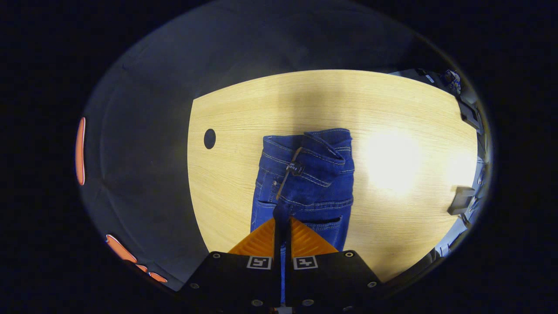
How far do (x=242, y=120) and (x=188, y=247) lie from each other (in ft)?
2.109

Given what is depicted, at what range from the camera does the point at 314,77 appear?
0.678ft

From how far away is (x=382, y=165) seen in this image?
16.6 centimetres

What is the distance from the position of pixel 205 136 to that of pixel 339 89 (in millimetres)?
371

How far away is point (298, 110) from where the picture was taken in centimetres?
22.7

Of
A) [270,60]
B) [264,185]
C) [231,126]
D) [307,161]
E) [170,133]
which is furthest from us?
[270,60]

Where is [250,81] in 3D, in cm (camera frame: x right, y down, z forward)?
(-7.1, -21.4, 28.2)

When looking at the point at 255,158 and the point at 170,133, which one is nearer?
the point at 255,158

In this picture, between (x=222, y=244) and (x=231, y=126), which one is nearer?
(x=231, y=126)

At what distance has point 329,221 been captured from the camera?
178mm

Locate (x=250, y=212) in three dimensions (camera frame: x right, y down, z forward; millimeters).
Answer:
(-68, 134, 297)

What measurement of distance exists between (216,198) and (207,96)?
0.366m

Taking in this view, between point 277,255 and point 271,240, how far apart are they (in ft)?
0.076

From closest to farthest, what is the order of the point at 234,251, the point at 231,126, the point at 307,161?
1. the point at 234,251
2. the point at 307,161
3. the point at 231,126

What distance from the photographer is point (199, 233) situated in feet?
1.598

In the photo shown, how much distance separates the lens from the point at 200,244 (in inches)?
18.77

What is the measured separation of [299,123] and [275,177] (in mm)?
113

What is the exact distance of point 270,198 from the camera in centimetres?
25.2

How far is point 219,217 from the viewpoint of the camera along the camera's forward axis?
37.0 centimetres

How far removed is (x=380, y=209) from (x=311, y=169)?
0.466 feet

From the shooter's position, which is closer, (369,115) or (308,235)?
(308,235)

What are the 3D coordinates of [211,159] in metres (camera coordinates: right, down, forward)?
(-0.190, -0.003, 0.359)

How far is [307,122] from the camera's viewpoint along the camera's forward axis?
22.2 centimetres
